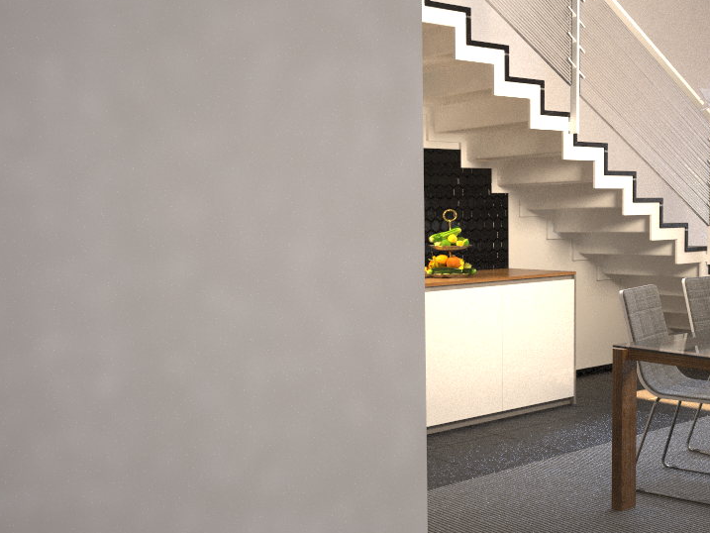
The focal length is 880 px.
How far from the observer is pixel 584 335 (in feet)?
22.5

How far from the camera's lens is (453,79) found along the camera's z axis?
205 inches

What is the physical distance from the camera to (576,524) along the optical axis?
141 inches

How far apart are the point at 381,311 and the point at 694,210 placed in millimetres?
6094

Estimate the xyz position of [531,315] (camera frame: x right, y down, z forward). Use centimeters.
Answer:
(111, 31, 556)

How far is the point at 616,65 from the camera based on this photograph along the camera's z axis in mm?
5442

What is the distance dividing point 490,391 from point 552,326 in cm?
67

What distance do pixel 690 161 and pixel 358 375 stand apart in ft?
19.9

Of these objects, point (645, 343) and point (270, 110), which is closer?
point (270, 110)

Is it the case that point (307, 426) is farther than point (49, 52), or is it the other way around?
point (307, 426)

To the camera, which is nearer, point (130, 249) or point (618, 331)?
point (130, 249)

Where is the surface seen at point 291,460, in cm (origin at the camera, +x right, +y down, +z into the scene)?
(-3, 8, 36)

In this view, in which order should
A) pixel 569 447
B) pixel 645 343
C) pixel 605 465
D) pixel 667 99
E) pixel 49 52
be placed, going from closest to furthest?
pixel 49 52
pixel 645 343
pixel 605 465
pixel 569 447
pixel 667 99

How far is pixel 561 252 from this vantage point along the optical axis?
6651 millimetres

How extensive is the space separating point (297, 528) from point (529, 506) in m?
3.64

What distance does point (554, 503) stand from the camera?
3.83m

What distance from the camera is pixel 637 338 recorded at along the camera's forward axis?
401 cm

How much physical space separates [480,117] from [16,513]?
17.5 ft

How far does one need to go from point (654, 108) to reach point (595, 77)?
61 centimetres

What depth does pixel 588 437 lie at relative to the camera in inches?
196

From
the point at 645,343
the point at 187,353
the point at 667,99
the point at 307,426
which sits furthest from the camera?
the point at 667,99

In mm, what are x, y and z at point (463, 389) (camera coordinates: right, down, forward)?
(649, 736, 5229)

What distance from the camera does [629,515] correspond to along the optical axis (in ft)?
12.0
